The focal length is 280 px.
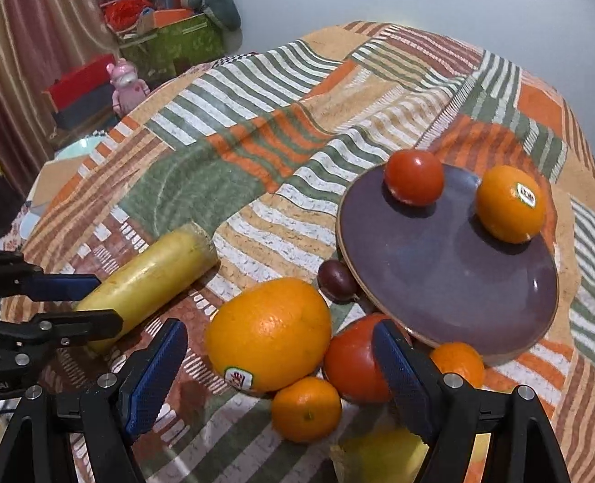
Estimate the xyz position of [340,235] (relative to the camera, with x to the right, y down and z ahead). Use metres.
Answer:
(0.028, -0.004, 0.185)

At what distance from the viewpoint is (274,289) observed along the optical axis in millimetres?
125

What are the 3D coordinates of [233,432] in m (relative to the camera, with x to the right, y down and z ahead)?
(-0.030, 0.093, 0.111)

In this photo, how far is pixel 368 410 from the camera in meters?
0.13

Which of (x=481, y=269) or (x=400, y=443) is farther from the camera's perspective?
(x=481, y=269)

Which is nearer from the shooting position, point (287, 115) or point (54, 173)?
point (287, 115)

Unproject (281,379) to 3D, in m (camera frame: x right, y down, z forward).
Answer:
(-0.006, 0.059, 0.110)

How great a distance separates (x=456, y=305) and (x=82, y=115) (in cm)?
108.4

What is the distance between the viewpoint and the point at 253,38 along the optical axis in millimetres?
1271

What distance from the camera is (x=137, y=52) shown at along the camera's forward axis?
41.16 inches

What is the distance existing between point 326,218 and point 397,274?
0.221ft

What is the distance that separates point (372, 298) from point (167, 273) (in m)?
0.12

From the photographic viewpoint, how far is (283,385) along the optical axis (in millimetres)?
114

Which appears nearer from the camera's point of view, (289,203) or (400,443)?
(400,443)

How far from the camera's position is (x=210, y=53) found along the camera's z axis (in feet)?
4.15

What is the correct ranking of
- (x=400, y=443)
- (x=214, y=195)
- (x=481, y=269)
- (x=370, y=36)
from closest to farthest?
(x=400, y=443) < (x=481, y=269) < (x=214, y=195) < (x=370, y=36)

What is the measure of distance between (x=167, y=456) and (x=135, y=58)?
166.9 cm

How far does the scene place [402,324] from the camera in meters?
0.14

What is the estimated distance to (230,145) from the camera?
0.26 m

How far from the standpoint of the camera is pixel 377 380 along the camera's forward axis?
0.11 metres

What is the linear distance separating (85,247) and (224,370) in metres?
0.19

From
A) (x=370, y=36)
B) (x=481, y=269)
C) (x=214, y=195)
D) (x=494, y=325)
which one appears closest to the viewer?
(x=494, y=325)

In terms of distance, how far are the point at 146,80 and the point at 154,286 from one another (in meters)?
1.57
